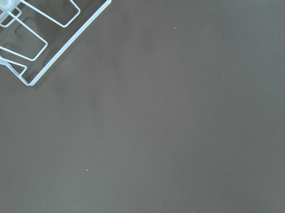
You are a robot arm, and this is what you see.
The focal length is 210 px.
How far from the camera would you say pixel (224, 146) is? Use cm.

39.3

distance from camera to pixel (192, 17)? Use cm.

38.5

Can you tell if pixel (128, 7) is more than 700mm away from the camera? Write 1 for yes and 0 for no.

0

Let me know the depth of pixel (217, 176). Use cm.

39.6

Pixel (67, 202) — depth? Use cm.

41.1

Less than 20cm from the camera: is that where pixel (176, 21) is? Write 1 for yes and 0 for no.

0

